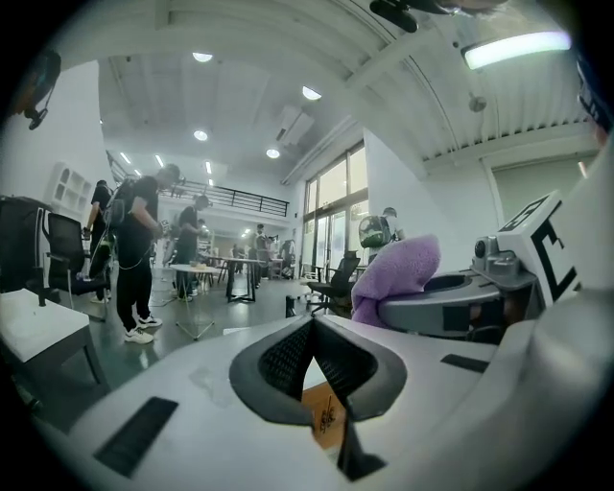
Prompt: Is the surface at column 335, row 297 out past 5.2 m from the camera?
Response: no

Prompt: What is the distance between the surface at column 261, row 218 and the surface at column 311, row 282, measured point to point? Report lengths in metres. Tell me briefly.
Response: Approximately 4.17 m.

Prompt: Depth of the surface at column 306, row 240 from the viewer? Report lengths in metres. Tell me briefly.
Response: 5.40 m.

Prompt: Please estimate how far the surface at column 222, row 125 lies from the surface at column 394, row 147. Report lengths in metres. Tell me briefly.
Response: ~4.93 m

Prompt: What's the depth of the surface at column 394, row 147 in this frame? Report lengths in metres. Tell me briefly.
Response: Roughly 1.56 m from the viewpoint.

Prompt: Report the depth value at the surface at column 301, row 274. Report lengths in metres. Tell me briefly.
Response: Around 5.28 m.

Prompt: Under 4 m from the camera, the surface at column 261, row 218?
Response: no

